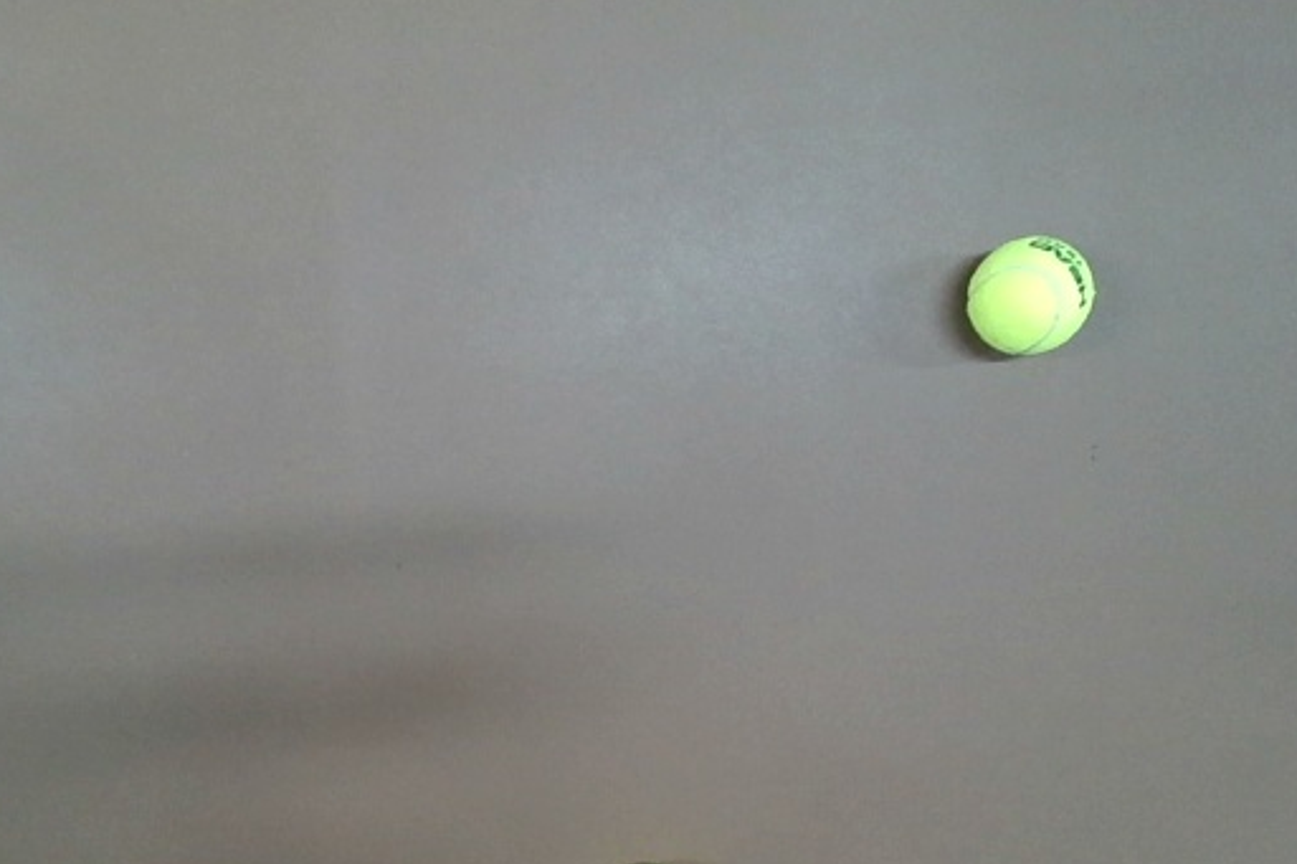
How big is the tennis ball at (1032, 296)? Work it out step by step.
Actual size ≈ 6.4 cm
Edge pixels: (1032, 236), (1032, 353)
Size in pixels = 353 − 236 = 117 px
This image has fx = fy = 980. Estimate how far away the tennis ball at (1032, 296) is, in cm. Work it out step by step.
Distance from the camera = focal length × actual size / size in pixels = 980 × 6.4 / 117 = 53.6 cm
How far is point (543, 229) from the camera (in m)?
0.596
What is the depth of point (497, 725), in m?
0.655
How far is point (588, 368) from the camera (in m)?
0.611
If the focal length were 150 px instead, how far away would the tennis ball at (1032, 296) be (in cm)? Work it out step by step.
Distance from the camera = focal length × actual size / size in pixels = 150 × 6.4 / 117 = 8.2 cm
